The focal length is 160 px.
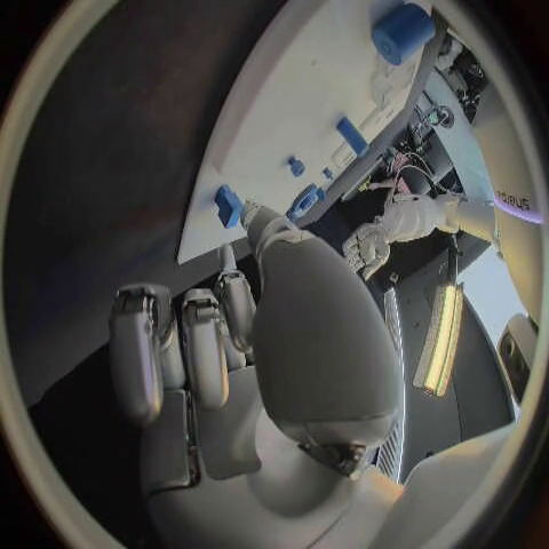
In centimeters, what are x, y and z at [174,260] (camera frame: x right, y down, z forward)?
(-11.6, -1.4, 16.4)

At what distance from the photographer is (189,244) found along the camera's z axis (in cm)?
15.5

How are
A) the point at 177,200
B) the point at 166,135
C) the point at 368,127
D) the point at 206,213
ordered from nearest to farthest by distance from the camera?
the point at 166,135 < the point at 177,200 < the point at 206,213 < the point at 368,127

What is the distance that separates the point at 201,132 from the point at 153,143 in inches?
1.22

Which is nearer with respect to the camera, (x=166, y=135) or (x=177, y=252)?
(x=166, y=135)

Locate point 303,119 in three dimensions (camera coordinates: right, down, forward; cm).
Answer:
(2.6, -9.9, 9.7)

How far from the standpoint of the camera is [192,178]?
0.101 m

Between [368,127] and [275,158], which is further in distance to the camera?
[368,127]

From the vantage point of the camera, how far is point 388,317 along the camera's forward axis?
1.705 metres

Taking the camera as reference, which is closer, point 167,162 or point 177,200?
point 167,162

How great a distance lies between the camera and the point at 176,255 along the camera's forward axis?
0.161 m

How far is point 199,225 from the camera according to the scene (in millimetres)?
145

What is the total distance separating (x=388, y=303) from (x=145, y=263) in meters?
2.594

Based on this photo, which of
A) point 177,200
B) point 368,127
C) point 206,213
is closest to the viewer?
point 177,200

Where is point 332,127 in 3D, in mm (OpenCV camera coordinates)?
(66, -126, 128)

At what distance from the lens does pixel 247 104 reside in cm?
6.6

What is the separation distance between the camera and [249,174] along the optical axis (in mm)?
116

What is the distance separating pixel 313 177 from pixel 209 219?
201 millimetres

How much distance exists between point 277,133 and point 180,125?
6.7 centimetres

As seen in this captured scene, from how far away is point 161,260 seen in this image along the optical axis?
144 millimetres

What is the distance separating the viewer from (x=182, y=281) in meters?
0.225

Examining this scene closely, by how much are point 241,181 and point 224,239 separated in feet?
0.300

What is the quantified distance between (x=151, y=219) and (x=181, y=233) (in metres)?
0.042
